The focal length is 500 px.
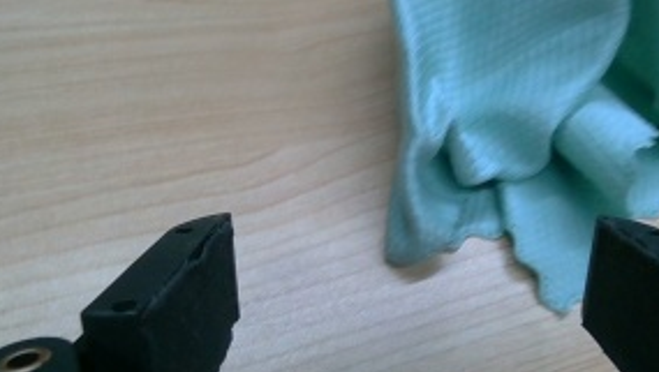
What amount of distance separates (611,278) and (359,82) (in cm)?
12.5

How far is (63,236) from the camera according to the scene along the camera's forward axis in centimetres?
14.9

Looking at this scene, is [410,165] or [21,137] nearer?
[410,165]

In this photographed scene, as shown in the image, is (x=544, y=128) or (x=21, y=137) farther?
(x=21, y=137)

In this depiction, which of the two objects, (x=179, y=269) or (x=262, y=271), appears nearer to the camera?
(x=179, y=269)

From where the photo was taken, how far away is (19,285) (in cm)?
13.9

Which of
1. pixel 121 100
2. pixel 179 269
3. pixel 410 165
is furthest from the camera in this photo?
pixel 121 100

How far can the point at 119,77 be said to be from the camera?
19.0cm

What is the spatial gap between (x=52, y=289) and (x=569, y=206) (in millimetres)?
153

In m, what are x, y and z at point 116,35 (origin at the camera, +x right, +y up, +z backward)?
(-0.082, 0.058, -0.204)

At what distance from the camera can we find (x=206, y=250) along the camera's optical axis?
0.09m

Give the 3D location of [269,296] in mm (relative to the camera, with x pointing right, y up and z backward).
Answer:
(-16, -31, -138)

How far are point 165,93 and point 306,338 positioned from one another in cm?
10.5

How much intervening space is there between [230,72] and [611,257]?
14.8cm

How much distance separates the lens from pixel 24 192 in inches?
6.21

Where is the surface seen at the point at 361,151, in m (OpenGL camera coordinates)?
(0.011, 0.011, -0.170)

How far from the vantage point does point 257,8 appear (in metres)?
0.22

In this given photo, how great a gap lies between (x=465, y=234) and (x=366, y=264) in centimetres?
3.2

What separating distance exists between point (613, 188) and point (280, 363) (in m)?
0.10

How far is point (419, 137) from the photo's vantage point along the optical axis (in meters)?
0.13

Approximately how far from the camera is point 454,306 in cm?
13.6

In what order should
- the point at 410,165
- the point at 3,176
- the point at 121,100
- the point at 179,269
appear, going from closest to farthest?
1. the point at 179,269
2. the point at 410,165
3. the point at 3,176
4. the point at 121,100

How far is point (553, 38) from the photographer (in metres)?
0.15
